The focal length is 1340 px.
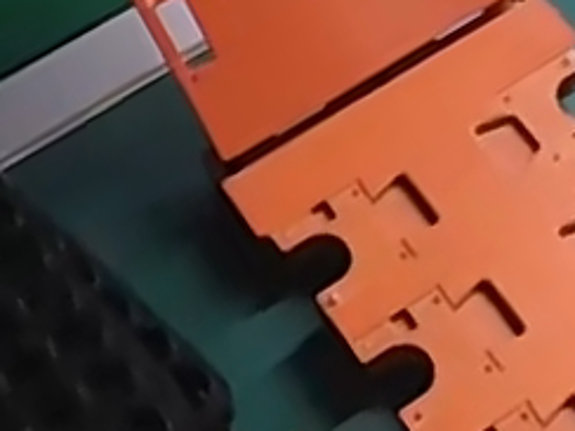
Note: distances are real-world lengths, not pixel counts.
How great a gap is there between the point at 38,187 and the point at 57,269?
0.076 meters

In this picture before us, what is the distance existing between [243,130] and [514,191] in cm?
11.7

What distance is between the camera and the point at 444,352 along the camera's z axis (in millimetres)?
534

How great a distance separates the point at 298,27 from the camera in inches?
22.23

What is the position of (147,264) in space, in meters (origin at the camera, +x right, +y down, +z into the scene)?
(-0.061, 0.022, 0.595)

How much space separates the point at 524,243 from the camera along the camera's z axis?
0.548 metres

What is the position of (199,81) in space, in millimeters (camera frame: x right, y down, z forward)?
(-36, -56, 557)

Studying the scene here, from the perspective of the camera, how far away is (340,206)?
0.570m

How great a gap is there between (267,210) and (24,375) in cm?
11.9

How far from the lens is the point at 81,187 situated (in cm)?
62.3

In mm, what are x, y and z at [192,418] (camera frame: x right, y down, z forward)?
(-37, 80, 537)

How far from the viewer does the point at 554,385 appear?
52.3 cm

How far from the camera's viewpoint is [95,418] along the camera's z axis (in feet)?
1.751

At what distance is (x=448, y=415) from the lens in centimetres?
52.3

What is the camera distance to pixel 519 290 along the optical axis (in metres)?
0.540
